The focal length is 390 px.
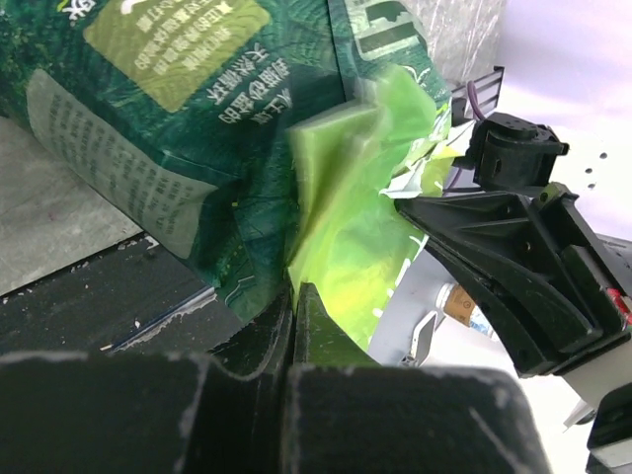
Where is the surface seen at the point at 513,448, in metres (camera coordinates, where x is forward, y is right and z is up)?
(0.030, 0.015, -0.016)

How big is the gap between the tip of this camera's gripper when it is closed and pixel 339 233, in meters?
0.032

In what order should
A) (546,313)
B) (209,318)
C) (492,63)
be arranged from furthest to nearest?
(492,63)
(209,318)
(546,313)

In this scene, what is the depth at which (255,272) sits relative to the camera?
147 millimetres

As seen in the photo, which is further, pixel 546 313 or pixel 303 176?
pixel 546 313

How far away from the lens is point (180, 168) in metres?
0.123

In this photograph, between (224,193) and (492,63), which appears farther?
(492,63)

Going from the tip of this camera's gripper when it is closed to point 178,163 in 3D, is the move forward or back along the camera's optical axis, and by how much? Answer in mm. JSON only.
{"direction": "back", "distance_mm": 27}

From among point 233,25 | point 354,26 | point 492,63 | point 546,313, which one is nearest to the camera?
point 233,25

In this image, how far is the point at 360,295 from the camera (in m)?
0.177

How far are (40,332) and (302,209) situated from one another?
0.166 m

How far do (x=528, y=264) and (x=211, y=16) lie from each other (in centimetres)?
20.0

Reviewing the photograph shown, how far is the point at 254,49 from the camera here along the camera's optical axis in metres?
0.121

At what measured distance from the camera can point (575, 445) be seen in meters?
0.805

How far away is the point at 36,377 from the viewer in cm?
3.3

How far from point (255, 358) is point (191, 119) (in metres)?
0.081

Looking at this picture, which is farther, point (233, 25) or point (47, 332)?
point (47, 332)

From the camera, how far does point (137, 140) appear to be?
0.393 ft

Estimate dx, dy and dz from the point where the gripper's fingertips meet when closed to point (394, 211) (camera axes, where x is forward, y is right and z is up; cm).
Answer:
(6.3, 5.0, 3.3)

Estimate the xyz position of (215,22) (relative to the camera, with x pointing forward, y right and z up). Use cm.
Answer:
(11.5, -3.0, 6.5)

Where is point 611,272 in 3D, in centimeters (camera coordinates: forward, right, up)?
(19.6, 15.3, -1.7)

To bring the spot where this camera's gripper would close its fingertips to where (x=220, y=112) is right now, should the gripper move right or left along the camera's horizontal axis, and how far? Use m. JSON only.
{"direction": "left", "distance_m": 0.024}

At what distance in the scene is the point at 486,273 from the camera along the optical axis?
21.6 cm

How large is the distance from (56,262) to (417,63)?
20.4 cm

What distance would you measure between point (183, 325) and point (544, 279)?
0.761 feet

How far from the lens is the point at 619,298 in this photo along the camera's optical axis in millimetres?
188

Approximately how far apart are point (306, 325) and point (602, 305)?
0.169 metres
